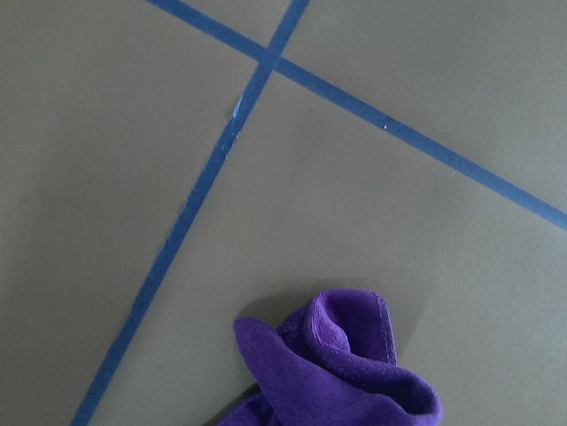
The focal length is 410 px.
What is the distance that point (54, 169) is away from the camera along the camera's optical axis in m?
0.252

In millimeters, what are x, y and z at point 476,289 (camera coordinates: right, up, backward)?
(132, -54, -282)

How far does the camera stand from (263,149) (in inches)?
10.38

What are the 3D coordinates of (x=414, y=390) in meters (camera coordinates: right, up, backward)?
(0.069, -0.095, -0.219)

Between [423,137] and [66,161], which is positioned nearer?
[66,161]

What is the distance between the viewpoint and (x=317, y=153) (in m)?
0.267

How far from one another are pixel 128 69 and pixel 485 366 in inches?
12.19

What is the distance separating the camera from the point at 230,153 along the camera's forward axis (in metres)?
0.262

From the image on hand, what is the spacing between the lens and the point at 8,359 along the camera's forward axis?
254 millimetres

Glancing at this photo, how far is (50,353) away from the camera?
25.6 centimetres

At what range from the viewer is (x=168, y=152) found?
0.258 meters

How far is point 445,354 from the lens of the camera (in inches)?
11.10

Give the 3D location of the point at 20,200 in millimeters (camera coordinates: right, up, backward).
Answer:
(-162, 7, -250)

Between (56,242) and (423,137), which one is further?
(423,137)

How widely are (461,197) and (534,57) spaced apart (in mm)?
109

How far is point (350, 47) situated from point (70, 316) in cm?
24.7

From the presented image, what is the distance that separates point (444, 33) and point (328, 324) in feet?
0.670

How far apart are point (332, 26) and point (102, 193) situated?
0.181 metres

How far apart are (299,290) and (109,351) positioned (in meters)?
0.126

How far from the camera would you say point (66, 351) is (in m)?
0.257
